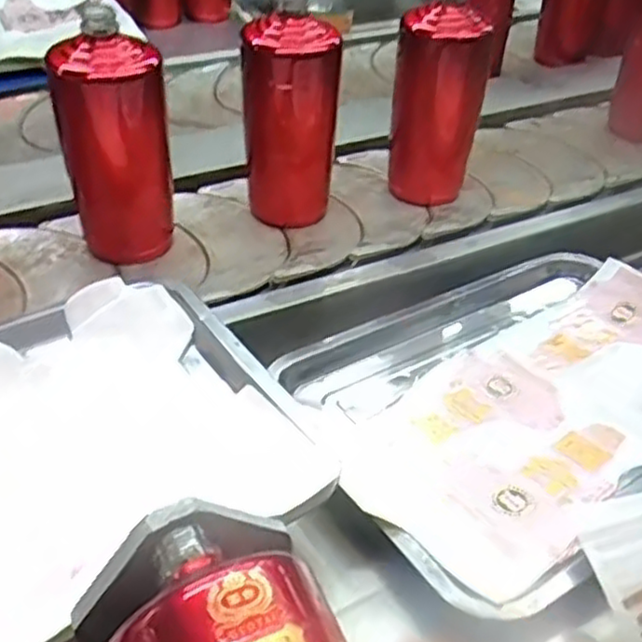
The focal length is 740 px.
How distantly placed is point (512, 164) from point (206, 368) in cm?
48.2

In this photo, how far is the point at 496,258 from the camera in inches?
25.47

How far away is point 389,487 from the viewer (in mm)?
437

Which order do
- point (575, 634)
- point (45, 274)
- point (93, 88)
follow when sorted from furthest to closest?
1. point (45, 274)
2. point (93, 88)
3. point (575, 634)

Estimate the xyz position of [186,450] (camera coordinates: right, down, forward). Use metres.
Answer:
(-0.080, 0.077, 0.440)

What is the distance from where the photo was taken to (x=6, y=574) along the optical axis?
1.223 ft

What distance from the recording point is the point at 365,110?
1034 mm

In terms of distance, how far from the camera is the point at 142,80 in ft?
1.861

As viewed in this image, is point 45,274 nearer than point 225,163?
Yes

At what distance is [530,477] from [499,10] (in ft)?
2.194

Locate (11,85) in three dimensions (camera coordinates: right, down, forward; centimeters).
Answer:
(-37.3, -28.4, 90.9)

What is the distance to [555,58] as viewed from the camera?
116.1 cm

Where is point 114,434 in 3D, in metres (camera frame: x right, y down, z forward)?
(-0.129, 0.071, 0.461)

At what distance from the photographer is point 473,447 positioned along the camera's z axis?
488 mm

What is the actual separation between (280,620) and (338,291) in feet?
1.186

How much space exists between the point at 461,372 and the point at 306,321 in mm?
135

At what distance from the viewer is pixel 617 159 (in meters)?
0.846

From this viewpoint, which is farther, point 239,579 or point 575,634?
point 575,634

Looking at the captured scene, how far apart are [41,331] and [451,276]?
330 mm

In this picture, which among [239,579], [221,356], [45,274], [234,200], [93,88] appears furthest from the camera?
[234,200]

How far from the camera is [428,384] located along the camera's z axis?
545mm

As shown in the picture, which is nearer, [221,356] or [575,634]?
[575,634]

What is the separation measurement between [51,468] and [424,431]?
0.237m
